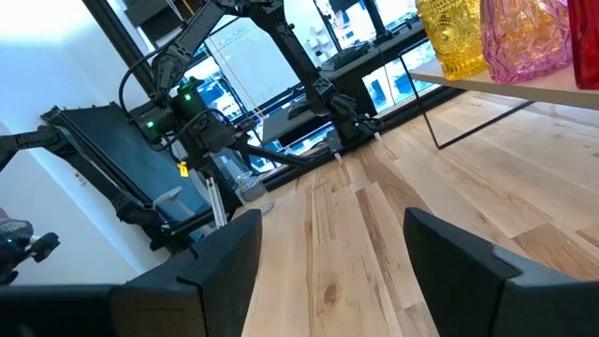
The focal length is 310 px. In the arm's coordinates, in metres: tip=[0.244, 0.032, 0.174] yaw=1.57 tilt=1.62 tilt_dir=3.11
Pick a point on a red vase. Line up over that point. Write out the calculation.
Red vase: at (583, 73)
Where the gripper would land: below the image
Gap right in the image ≈ 0.159 m
Gap up in the image ≈ 0.087 m
Image right, in the arm's axes = (cos(yaw), sin(yaw)) = (cos(1.57), sin(1.57)) = (0.001, 1.000)
Image up, in the arm's axes = (-sin(yaw), cos(yaw)) = (-1.000, 0.001)
Move = gap right × image right + gap up × image up = 0.159 × (0.001, 1.000) + 0.087 × (-1.000, 0.001) = (-0.087, 0.159) m
New position = tip + move = (0.244, 0.032) + (-0.087, 0.159) = (0.157, 0.191) m
Length of the move = √((-0.087)² + 0.159²) = 0.181 m
Lined up before the move (within 0.02 m)? 0.181 ≥ 0.02, so no
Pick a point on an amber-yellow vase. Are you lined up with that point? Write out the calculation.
Amber-yellow vase: at (450, 17)
Where the gripper would land: below the image
Gap right in the image ≈ 0.173 m
Gap up in the image ≈ 0.245 m
Image right, in the arm's axes = (cos(yaw), sin(yaw)) = (cos(1.57), sin(1.57)) = (0.001, 1.000)
Image up, in the arm's axes = (-sin(yaw), cos(yaw)) = (-1.000, 0.001)
Move = gap right × image right + gap up × image up = 0.173 × (0.001, 1.000) + 0.245 × (-1.000, 0.001) = (-0.245, 0.173) m
New position = tip + move = (0.244, 0.032) + (-0.245, 0.173) = (-0.001, 0.205) m
Length of the move = √((-0.245)² + 0.173²) = 0.300 m
Lined up (within 0.02 m)? 0.300 ≥ 0.02, so no
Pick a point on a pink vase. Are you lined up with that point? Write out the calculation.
Pink vase: at (527, 43)
Where the gripper would land: below the image
Gap right in the image ≈ 0.172 m
Gap up in the image ≈ 0.145 m
Image right, in the arm's axes = (cos(yaw), sin(yaw)) = (cos(1.57), sin(1.57)) = (0.001, 1.000)
Image up, in the arm's axes = (-sin(yaw), cos(yaw)) = (-1.000, 0.001)
Move = gap right × image right + gap up × image up = 0.172 × (0.001, 1.000) + 0.145 × (-1.000, 0.001) = (-0.145, 0.172) m
New position = tip + move = (0.244, 0.032) + (-0.145, 0.172) = (0.099, 0.204) m
Length of the move = √((-0.145)² + 0.172²) = 0.225 m
Lined up (within 0.02 m)? 0.225 ≥ 0.02, so no
